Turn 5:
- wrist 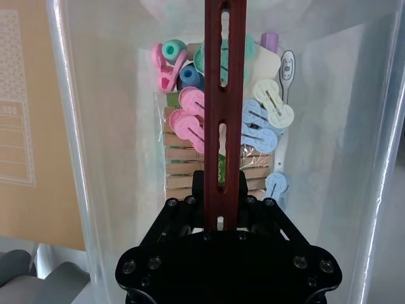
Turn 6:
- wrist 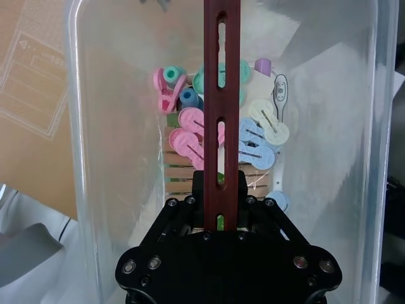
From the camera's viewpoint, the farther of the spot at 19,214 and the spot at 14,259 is the spot at 19,214.
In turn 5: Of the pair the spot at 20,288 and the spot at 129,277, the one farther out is the spot at 20,288.
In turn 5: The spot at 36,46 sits 42.5cm from the camera.
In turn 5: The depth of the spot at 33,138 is 47.8cm.
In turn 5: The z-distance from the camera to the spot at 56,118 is 45.8cm.
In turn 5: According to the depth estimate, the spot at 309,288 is 9.9cm from the camera.
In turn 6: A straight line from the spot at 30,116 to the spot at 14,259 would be 28.1cm long.
